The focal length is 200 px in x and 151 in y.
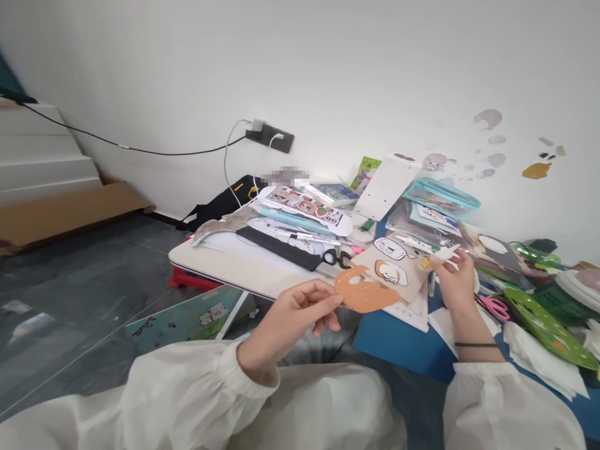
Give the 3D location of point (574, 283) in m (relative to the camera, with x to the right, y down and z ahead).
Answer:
(0.576, 0.166, 0.322)

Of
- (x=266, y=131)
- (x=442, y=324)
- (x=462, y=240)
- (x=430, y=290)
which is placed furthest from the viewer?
(x=266, y=131)

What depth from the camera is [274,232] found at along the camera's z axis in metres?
0.412

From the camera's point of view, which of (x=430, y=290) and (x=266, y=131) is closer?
(x=430, y=290)

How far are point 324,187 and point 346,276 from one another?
35.0cm

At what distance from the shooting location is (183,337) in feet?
2.831

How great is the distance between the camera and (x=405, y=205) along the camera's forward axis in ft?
1.889

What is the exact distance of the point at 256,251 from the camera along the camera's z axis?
35.8 centimetres

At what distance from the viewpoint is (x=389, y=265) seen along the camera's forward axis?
36.5 centimetres

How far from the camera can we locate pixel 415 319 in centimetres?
29.1

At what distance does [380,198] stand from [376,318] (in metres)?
0.377

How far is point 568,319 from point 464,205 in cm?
40.8

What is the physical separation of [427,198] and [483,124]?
0.983ft

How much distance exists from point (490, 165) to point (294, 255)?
69.4 cm

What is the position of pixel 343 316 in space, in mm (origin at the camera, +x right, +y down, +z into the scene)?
(104, 283, 457)

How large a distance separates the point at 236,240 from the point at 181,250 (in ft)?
0.255

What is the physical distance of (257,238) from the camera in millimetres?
382

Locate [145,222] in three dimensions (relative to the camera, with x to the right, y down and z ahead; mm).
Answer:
(-941, -20, 1442)

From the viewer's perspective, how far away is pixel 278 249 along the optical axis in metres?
0.367

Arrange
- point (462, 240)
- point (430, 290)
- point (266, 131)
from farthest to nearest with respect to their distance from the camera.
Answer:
point (266, 131)
point (462, 240)
point (430, 290)

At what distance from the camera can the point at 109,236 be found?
1385 millimetres

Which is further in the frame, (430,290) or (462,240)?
(462,240)
